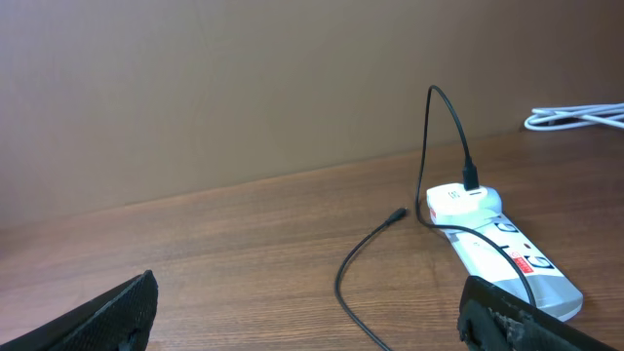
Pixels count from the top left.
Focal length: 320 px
proximity winner the spot at pixel column 324, row 224 vs the spot at pixel column 79, row 227: the spot at pixel column 324, row 224
more distant: the spot at pixel column 600, row 47 or the spot at pixel column 568, row 210: the spot at pixel column 600, row 47
camera-to-spot at pixel column 57, row 44 distance: 57.5 centimetres
direct distance the spot at pixel column 324, row 224–the spot at pixel column 568, row 210: 29.7 centimetres
the spot at pixel column 279, row 199 depth estimate: 56.5 centimetres
the spot at pixel column 131, row 39 z distance from camera: 56.1 centimetres
the spot at pixel column 57, row 44 → the spot at pixel column 131, row 39 length: 14.5 centimetres
